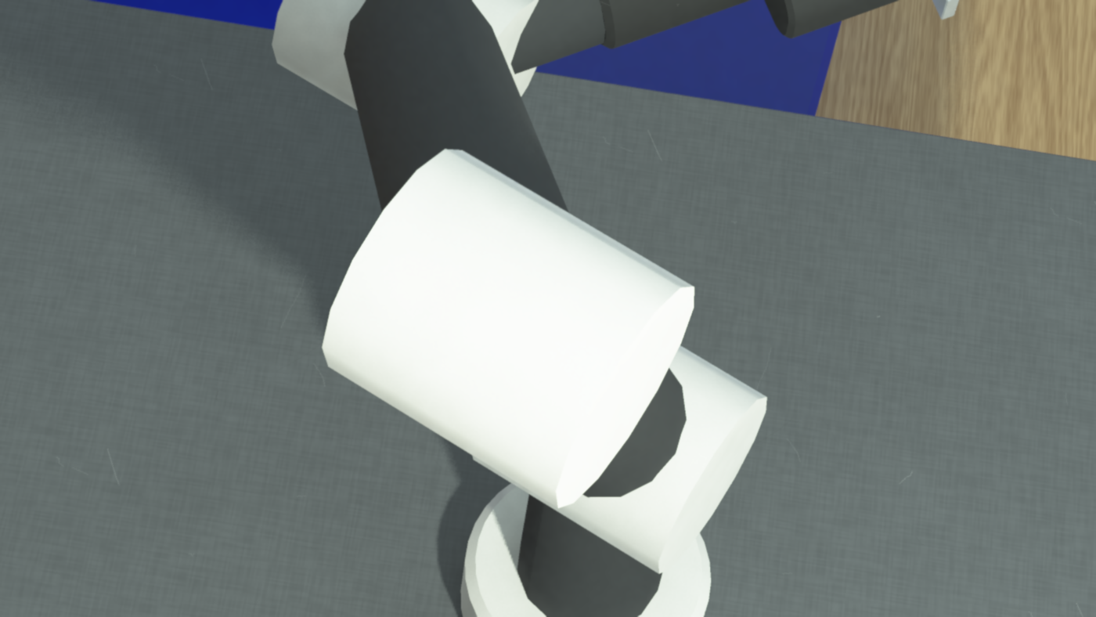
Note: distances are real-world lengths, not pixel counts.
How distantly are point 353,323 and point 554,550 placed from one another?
31.0 cm

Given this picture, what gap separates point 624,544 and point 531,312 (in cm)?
26.8

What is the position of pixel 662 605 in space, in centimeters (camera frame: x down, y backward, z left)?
(12.0, -124.2, -4.6)

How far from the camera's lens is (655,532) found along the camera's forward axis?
1.116 metres

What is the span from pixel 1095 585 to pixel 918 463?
0.091 metres

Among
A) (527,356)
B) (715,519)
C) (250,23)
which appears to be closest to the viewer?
(527,356)

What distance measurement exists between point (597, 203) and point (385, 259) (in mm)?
498

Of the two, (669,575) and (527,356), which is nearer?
(527,356)

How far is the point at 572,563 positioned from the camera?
1.188 meters

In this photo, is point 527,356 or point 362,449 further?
point 362,449

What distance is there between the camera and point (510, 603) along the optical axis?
4.058ft

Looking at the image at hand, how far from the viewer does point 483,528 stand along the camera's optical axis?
4.112 ft

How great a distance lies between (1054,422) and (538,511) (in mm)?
278

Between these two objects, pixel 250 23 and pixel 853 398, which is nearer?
pixel 853 398

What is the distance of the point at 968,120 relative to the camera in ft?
7.680

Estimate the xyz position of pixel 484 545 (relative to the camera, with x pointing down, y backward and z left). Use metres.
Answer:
(0.096, -1.249, 0.026)

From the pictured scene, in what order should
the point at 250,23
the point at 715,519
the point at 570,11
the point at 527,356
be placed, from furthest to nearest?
the point at 250,23 → the point at 715,519 → the point at 570,11 → the point at 527,356

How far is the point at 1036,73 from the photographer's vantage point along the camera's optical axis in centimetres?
237.0

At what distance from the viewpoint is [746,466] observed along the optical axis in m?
1.320

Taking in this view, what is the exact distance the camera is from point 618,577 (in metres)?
1.194

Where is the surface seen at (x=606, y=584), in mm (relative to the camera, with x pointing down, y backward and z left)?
(107, -1199, -23)

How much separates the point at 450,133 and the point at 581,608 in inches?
11.00

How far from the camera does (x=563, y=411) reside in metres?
0.879
